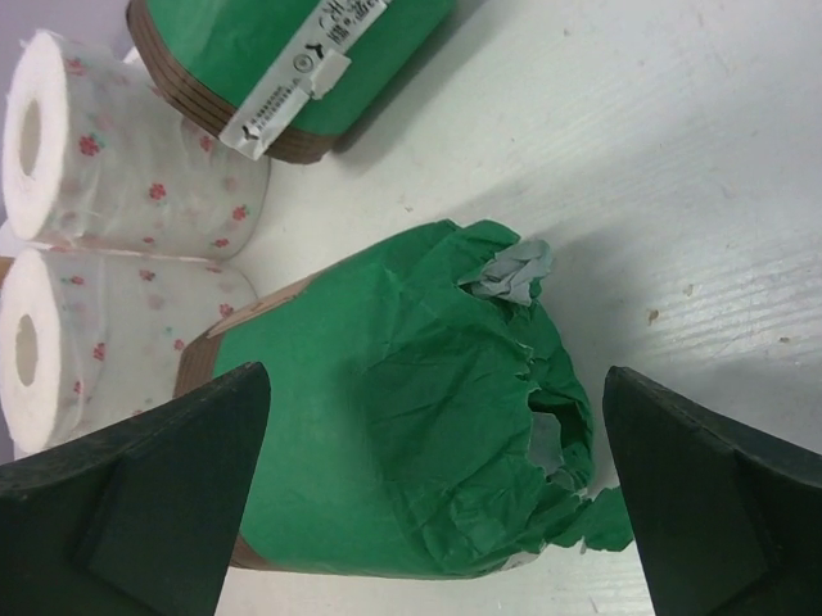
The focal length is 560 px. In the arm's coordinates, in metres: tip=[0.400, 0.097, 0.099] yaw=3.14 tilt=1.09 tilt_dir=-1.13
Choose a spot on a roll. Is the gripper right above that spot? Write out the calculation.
Roll: pixel (123, 180)
Going straight down, the gripper lands at: (467, 372)
Offset right in the picture ~ -0.217 m
Offset up in the picture ~ 0.095 m
Picture right, in the arm's axes = (cos(yaw), sin(yaw)) = (cos(3.14), sin(3.14)) = (-1.000, 0.002)
Picture up, in the arm's axes = (-sin(yaw), cos(yaw)) = (-0.002, -1.000)
Move = offset right * picture right + offset up * picture up = -0.217 * (-1.000, 0.002) + 0.095 * (-0.002, -1.000) = (0.217, -0.095) m
Target = tip + move = (0.400, 0.097) + (0.217, -0.095) = (0.617, 0.002) m
Distance to move = sqrt(0.217**2 + (-0.095)**2) = 0.237 m
Lined up (within 0.02 m)? 0.237 >= 0.02, so no
